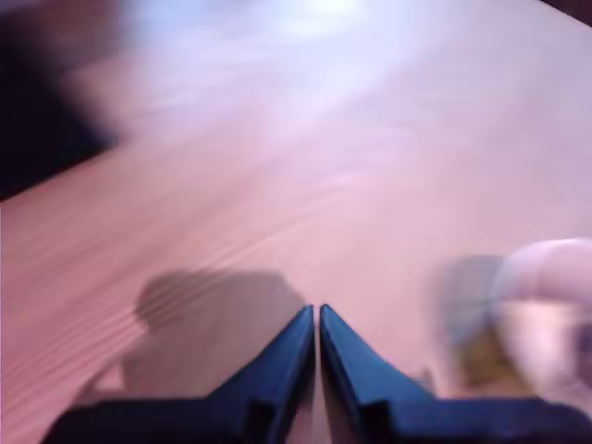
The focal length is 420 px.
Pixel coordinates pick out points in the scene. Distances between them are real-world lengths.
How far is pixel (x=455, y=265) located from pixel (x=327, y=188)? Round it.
Roughly 10 cm
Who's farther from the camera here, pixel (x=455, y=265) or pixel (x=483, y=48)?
Pixel (x=483, y=48)
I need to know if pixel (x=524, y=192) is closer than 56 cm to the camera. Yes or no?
Yes
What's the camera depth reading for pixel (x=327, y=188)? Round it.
Roughly 30 cm
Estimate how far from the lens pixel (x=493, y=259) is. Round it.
Roughly 28 cm
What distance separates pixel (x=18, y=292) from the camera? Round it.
Roughly 24 cm
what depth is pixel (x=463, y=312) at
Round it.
Roughly 26 cm
